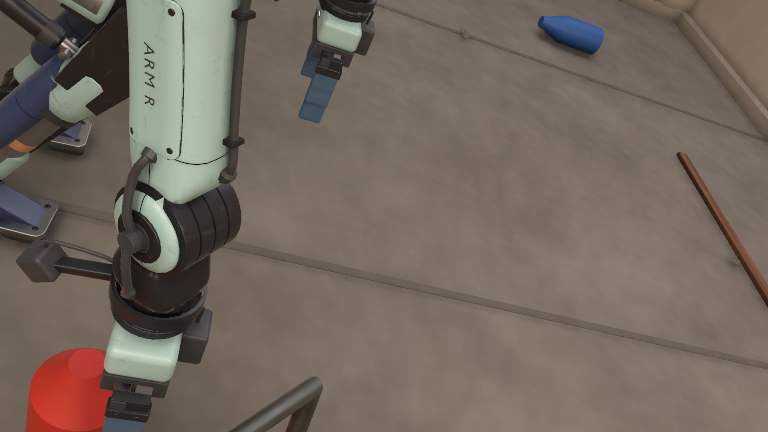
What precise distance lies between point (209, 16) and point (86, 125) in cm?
84.2

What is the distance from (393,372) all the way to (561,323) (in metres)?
0.385

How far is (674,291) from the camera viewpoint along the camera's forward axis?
146.9 centimetres

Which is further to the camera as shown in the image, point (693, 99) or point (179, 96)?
point (693, 99)

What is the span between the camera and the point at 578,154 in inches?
69.04

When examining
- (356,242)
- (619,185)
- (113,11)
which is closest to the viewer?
(113,11)

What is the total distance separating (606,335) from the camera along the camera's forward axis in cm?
127.6

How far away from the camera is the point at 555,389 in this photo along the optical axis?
112.6cm

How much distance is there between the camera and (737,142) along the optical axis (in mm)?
2243

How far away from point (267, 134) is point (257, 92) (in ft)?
0.442

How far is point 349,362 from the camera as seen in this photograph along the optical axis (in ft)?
3.299

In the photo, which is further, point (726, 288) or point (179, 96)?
point (726, 288)

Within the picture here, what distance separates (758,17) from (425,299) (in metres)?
2.140

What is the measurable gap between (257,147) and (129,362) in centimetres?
81.7

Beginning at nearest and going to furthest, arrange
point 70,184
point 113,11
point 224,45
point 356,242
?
point 224,45
point 113,11
point 70,184
point 356,242

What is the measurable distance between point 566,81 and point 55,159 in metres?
1.484

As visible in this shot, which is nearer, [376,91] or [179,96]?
[179,96]

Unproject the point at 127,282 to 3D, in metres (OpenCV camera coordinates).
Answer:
(-0.169, 0.044, 0.453)

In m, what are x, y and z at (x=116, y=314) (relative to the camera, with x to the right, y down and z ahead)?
(-0.196, 0.072, 0.504)

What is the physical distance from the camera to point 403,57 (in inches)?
69.63

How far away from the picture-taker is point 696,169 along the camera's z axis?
1966mm

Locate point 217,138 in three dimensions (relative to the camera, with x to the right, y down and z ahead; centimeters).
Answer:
(-10.1, -4.7, 41.9)

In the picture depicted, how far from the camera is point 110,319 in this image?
90.7 cm
